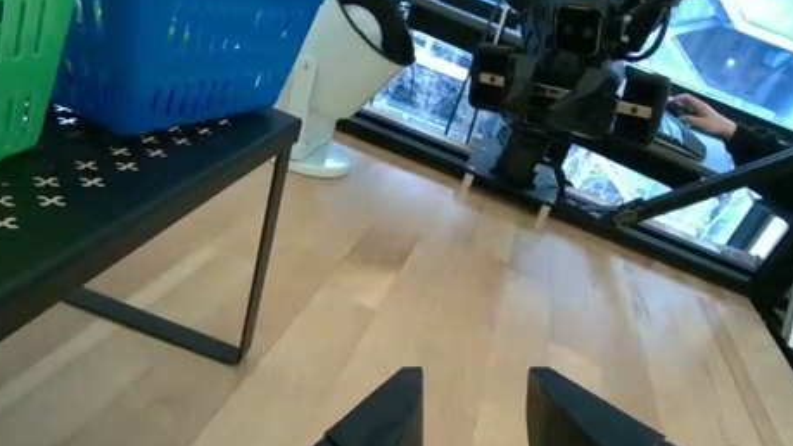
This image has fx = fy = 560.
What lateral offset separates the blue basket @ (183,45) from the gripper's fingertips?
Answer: left: 8.8 centimeters
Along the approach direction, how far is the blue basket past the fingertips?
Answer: 10.1 centimeters
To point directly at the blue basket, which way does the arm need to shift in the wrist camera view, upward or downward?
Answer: up
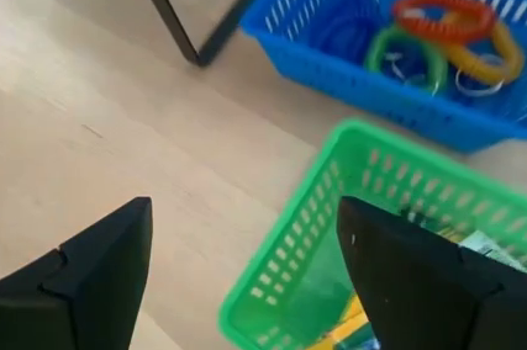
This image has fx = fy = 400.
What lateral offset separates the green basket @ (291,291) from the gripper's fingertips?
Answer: right: 3.3 centimeters
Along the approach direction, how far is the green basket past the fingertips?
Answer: 7.9 centimeters
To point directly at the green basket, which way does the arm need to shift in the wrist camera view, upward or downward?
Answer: down
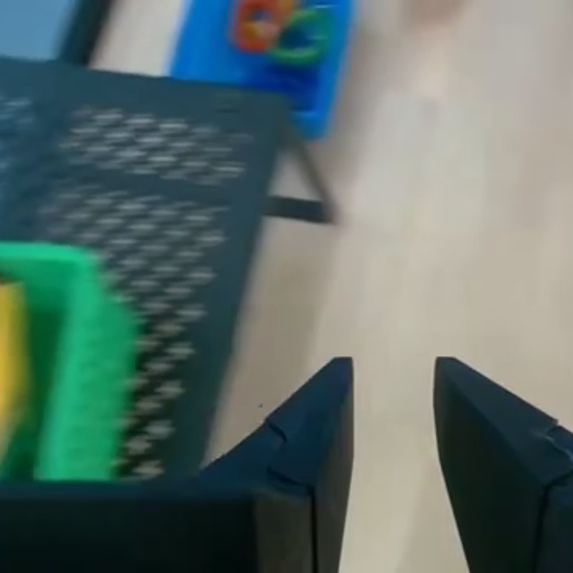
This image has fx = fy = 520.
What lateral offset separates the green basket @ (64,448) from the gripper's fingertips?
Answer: left: 9.7 centimeters
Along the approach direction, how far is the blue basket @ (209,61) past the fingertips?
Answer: 31.2 centimeters
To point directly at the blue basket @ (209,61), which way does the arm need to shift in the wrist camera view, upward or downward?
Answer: up
